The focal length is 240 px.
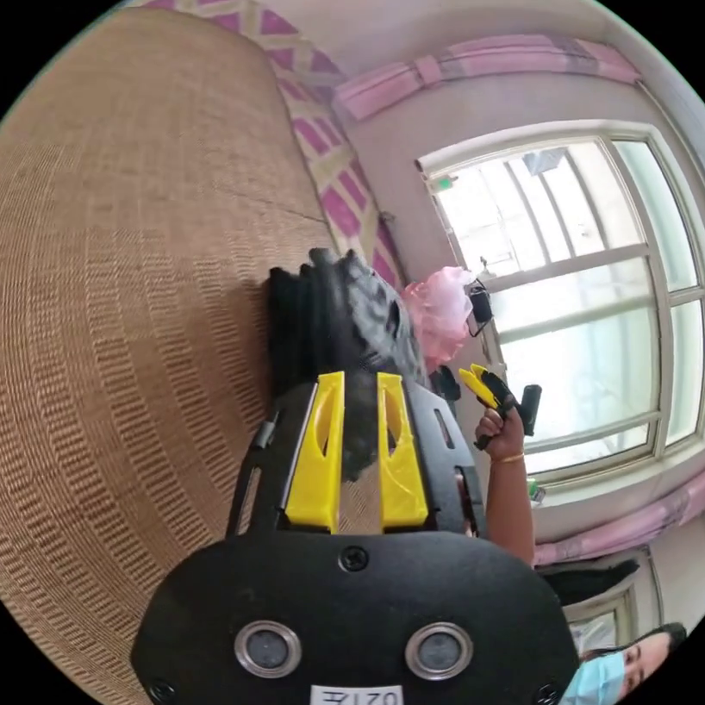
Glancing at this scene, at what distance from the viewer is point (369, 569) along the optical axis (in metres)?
0.040

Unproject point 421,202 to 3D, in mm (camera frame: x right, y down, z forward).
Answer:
(428, -958, 1358)

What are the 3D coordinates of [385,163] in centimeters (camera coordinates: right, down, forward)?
(20.7, -128.0, 136.1)

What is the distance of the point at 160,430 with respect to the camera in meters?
0.225

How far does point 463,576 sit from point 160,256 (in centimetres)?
42.7

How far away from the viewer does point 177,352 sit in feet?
0.894

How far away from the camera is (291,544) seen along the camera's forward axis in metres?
0.046

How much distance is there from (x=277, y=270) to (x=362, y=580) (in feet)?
1.516

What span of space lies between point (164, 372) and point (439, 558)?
33.1 cm

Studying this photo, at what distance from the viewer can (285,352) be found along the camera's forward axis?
1.270 feet

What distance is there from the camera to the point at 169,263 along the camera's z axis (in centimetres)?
28.3

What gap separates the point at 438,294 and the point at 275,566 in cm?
104.5

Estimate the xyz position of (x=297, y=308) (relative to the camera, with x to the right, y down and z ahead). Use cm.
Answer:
(-9.0, -7.4, 39.3)

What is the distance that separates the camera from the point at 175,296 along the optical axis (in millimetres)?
285

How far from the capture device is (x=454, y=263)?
1370 mm

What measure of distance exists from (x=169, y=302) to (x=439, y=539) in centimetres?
37.5

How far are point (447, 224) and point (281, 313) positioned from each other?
4.654ft

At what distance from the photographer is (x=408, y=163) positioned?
4.315 ft
